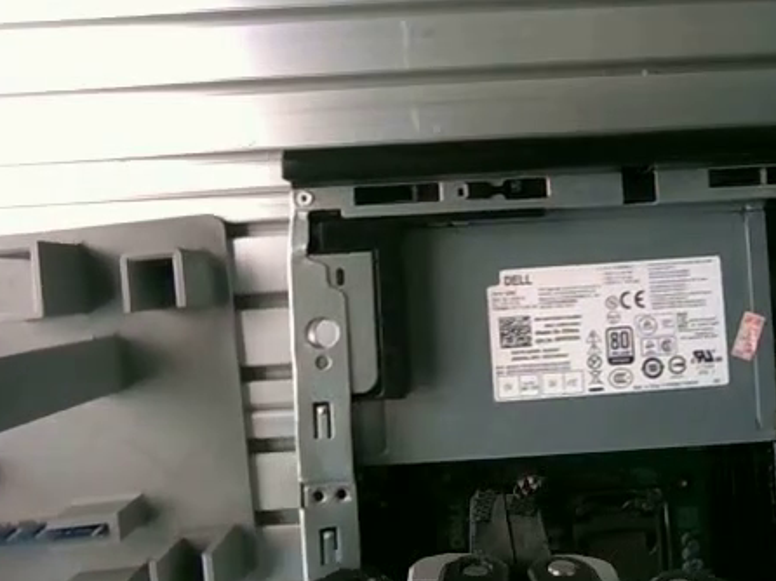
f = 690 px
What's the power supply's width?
7.8 centimeters
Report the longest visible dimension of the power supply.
11.4 centimeters
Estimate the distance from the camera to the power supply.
22.5 centimeters
